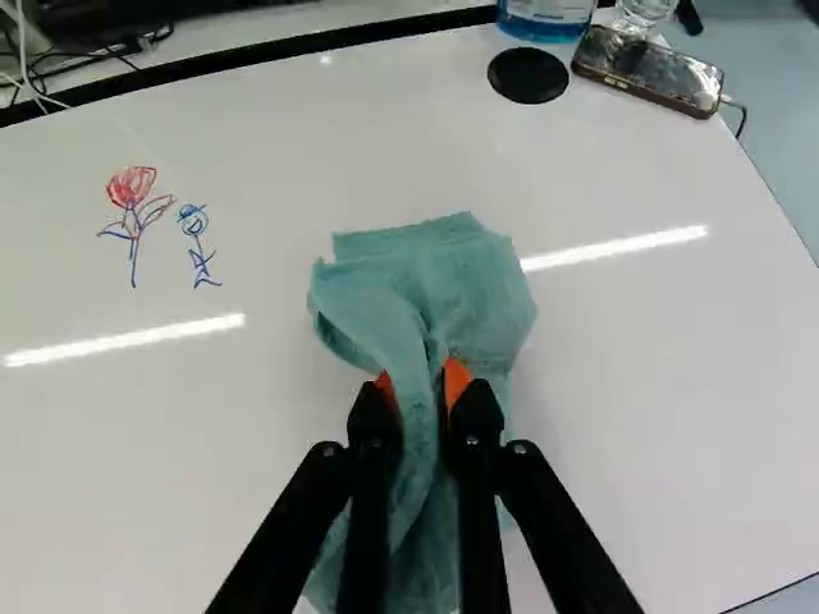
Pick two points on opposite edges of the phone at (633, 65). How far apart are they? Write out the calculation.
Actual size ~ 16.2 cm
Edges: (579, 45), (719, 97)
Size in the image = sqrt((719 - 579)**2 + (97 - 45)**2) = 149 px
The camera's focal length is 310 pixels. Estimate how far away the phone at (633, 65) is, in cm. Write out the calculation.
Distance = focal length * actual size / size in the image = 310 * 16.2 / 149 = 33.7 cm
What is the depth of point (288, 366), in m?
0.249
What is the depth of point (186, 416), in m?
0.238
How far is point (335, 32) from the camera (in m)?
0.366
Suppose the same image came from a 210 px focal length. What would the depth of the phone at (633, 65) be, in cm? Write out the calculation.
Distance = focal length * actual size / size in the image = 210 * 16.2 / 149 = 22.8 cm
